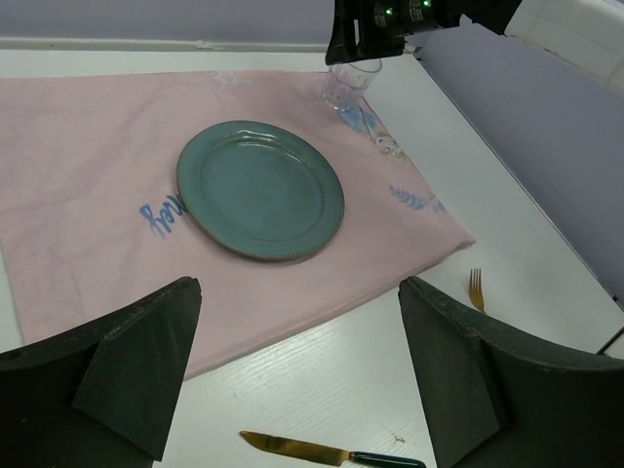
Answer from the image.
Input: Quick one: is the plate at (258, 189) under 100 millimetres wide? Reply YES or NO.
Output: NO
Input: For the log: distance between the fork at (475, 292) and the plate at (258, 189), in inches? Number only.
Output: 13.5
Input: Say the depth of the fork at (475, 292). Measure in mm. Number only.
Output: 554
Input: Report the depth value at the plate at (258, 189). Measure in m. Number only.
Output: 0.494
